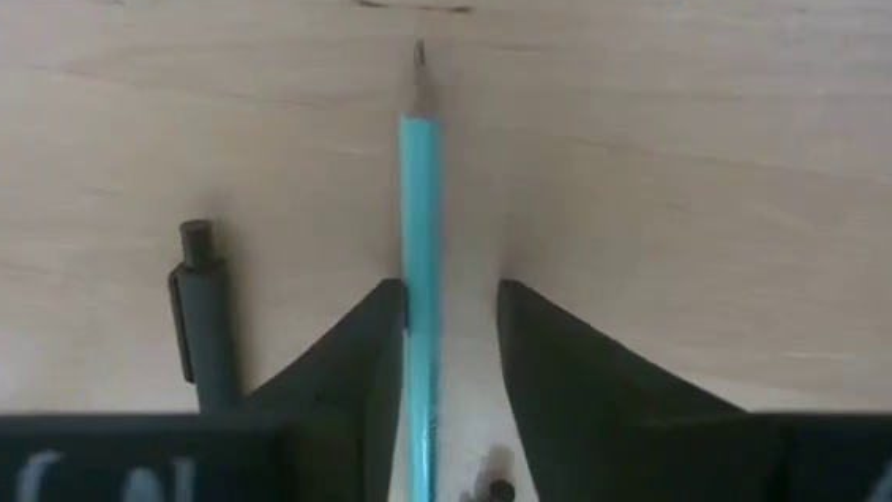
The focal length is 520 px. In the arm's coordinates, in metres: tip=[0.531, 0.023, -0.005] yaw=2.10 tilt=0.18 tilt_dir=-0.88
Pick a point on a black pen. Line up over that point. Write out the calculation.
Black pen: pixel (201, 321)
Where the gripper would land: (461, 304)
Offset right in the image ≈ -0.055 m
Offset up in the image ≈ -0.005 m
Image right, in the arm's axes = (cos(yaw), sin(yaw)) = (cos(2.10), sin(2.10)) = (-0.505, 0.863)
Image up, in the arm's axes = (-sin(yaw), cos(yaw)) = (-0.863, -0.505)
Move = offset right × image right + offset up × image up = -0.055 × (-0.505, 0.863) + (-0.005) × (-0.863, -0.505) = (0.032, -0.045) m
Target = tip + move = (0.531, 0.023) + (0.032, -0.045) = (0.563, -0.022) m
Length of the move = √(0.032² + (-0.045)²) = 0.055 m
Lined up before moving (within 0.02 m)? 0.055 ≥ 0.02, so no
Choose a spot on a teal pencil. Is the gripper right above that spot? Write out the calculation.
Teal pencil: pixel (417, 202)
Where the gripper would land: (461, 304)
Offset right in the image ≈ -0.009 m
Offset up in the image ≈ 0.023 m
Image right, in the arm's axes = (cos(yaw), sin(yaw)) = (cos(2.10), sin(2.10)) = (-0.505, 0.863)
Image up, in the arm's axes = (-sin(yaw), cos(yaw)) = (-0.863, -0.505)
Move = offset right × image right + offset up × image up = -0.009 × (-0.505, 0.863) + 0.023 × (-0.863, -0.505) = (-0.015, -0.019) m
Target = tip + move = (0.531, 0.023) + (-0.015, -0.019) = (0.516, 0.004) m
Length of the move = √((-0.015)² + (-0.019)²) = 0.024 m
Lined up (within 0.02 m)? 0.024 ≥ 0.02, so no
